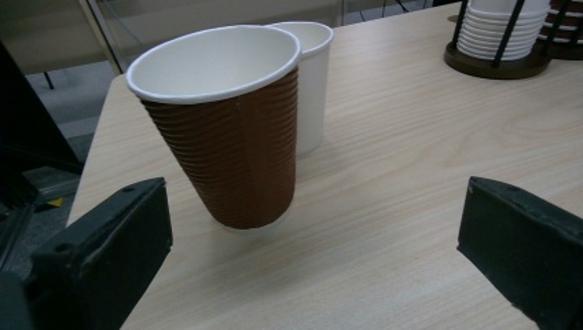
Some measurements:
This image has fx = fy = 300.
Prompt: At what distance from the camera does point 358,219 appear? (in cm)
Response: 19.6

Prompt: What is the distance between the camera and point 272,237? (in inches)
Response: 7.5

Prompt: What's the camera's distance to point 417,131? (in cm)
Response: 26.4

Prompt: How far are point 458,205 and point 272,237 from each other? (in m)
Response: 0.126

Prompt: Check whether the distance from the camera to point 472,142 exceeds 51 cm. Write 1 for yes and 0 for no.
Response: 0

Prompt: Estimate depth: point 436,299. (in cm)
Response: 15.5

